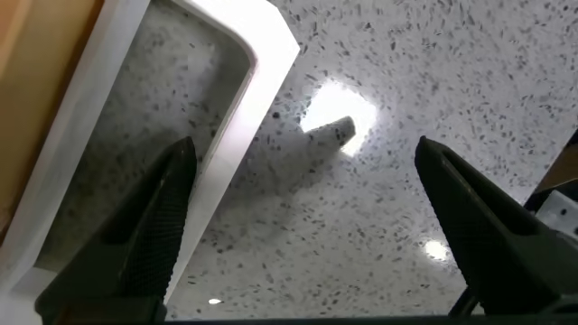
Query: How far is the spot at pixel (267, 235) from me, looking through this camera? A rough figure will do. Spell it out.
Result: sixteen centimetres
Query: How far is the spot at pixel (346, 92) away from the spot at pixel (402, 207)? A rough figure will do. Spell it out.
Result: eight centimetres
Query: Distance of the spot at pixel (254, 109) relative to the spot at pixel (502, 127)? A rough figure will do. Spell it out.
Result: sixteen centimetres
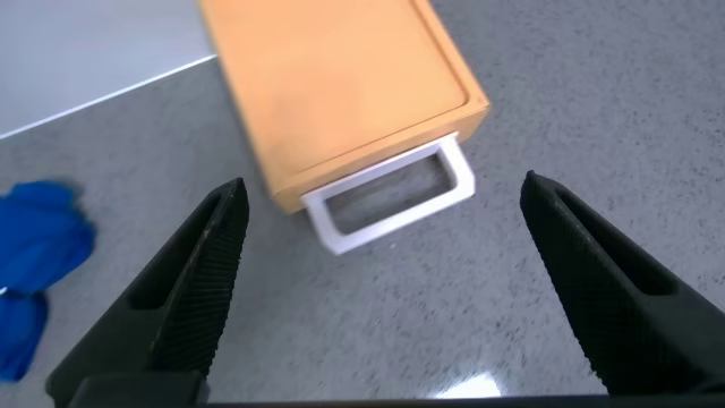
Query: How far is the drawer @ (339, 78) from me, looking through this camera? A rough figure will do. Spell it out.
Result: thirty-two centimetres
Query: How far is the spot at pixel (503, 33) away from the spot at pixel (126, 120)? A rough figure will do. Spell it out.
Result: forty-three centimetres
Query: Distance of the spot at pixel (280, 164) relative to the drawer @ (339, 78)? A rough figure will do. Spell it out.
Result: nine centimetres
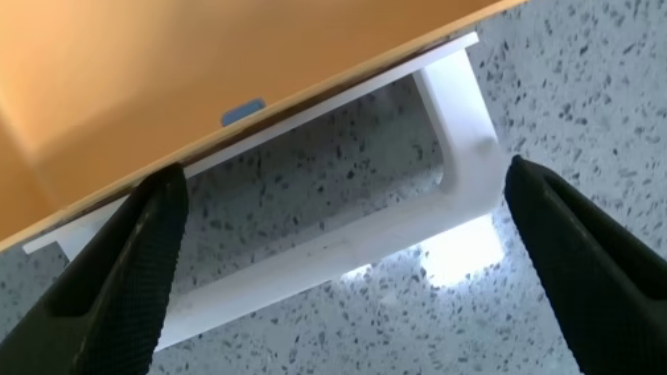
Query: How far is the white loop handle @ (321, 254) from me, looking through this camera? A rough figure will do. Spell it out.
Result: fifteen centimetres
Query: How far is the spot at pixel (378, 322) away from the white loop handle @ (321, 254)? A rough figure will do. Spell it out.
Result: six centimetres
Query: Distance of the spot at pixel (185, 188) relative to the spot at pixel (270, 250)? A rough figure will do. Spell it out.
Result: seven centimetres
